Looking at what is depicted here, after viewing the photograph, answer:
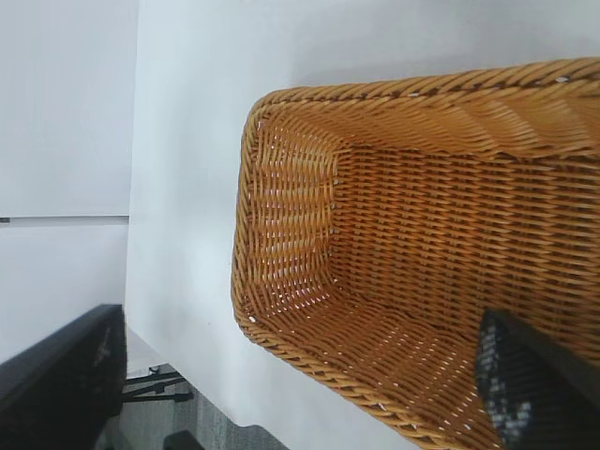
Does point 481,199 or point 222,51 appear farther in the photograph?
point 222,51

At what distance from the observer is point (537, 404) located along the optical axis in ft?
0.313

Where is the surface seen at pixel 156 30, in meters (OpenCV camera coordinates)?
(-0.211, -0.265, 0.697)

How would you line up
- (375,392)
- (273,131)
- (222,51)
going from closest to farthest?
(375,392), (273,131), (222,51)

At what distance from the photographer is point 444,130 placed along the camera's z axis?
28.8 centimetres

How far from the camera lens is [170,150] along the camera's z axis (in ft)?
2.182

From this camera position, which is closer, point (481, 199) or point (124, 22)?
point (481, 199)

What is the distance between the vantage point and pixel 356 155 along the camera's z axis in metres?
0.387

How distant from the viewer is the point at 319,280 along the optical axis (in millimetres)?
411

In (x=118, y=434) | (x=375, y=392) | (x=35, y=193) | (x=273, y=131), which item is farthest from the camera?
(x=118, y=434)

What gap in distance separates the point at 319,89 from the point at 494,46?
11.7cm

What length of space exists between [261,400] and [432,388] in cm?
26.4

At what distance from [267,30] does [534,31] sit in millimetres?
278

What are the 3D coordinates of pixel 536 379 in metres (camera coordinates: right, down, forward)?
(0.046, 0.032, 0.096)

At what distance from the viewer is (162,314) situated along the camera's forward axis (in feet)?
2.247

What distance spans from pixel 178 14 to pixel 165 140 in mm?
167

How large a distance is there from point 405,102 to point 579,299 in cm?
14.6

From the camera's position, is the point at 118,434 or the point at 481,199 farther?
the point at 118,434

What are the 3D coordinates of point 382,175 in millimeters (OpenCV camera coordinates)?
(61, -30, 368)

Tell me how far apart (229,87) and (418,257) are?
0.314 meters

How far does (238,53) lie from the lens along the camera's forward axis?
53.5cm

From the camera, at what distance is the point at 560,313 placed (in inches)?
10.89

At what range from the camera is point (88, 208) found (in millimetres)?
788
